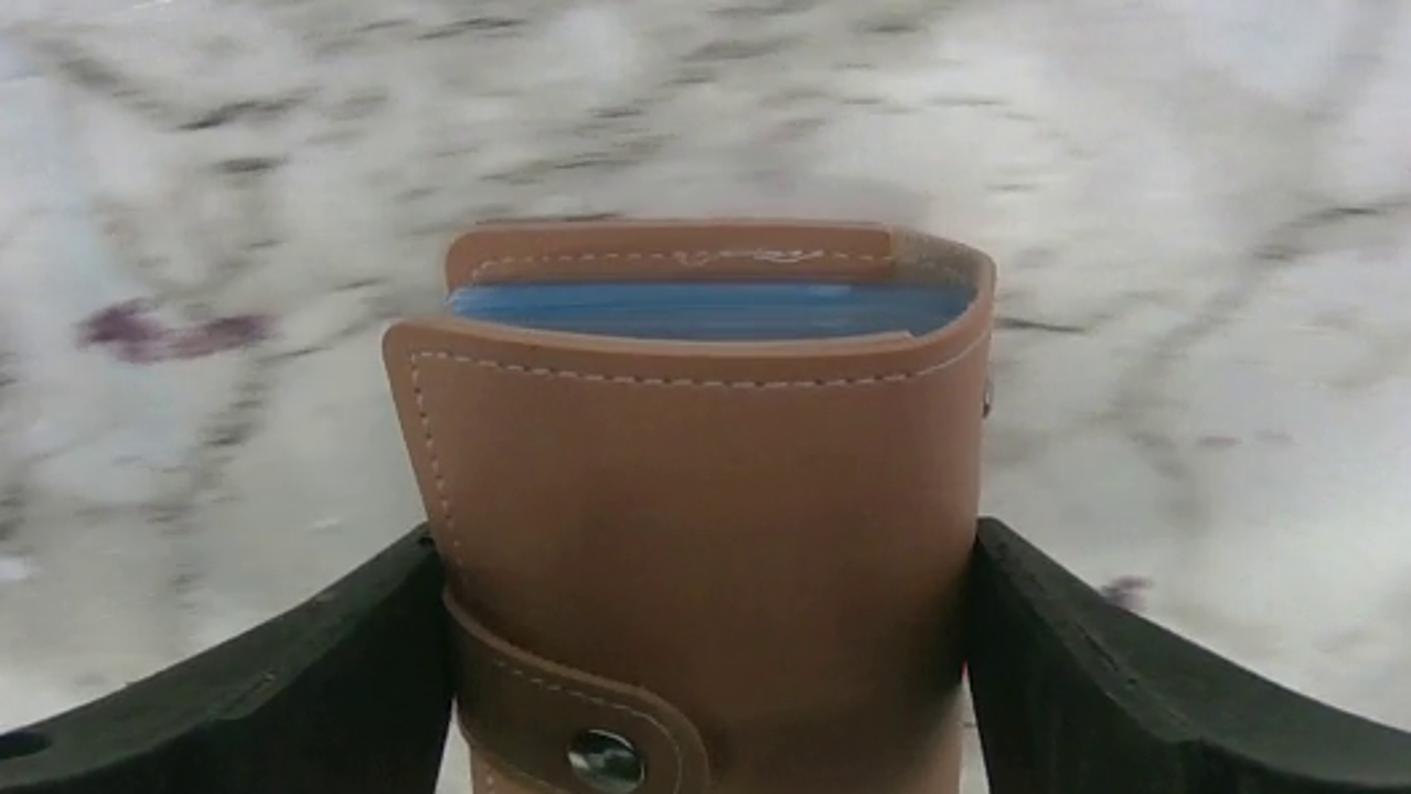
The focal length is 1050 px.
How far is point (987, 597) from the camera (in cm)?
12.1
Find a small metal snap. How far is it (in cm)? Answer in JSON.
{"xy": [607, 765], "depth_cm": 12.6}
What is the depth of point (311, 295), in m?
0.140
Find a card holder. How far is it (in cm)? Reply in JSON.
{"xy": [704, 536], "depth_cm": 11.3}
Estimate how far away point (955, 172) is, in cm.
13.7
